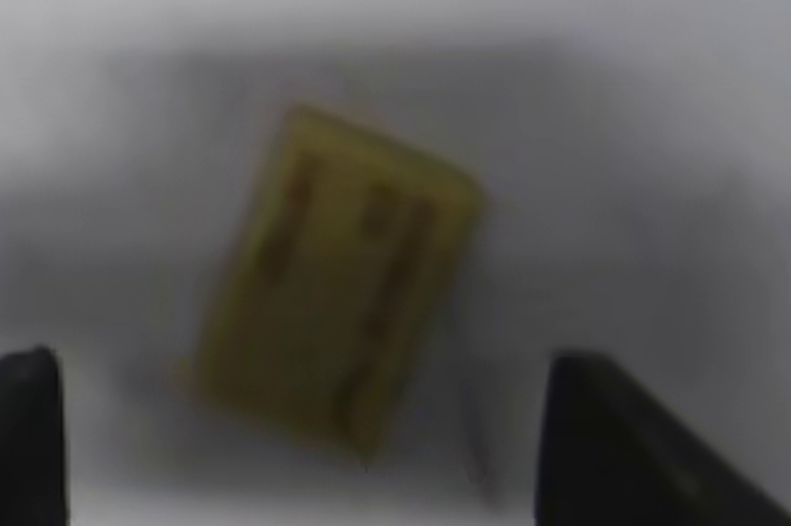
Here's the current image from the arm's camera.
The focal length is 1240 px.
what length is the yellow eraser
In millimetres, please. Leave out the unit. 36
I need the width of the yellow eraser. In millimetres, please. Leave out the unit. 24
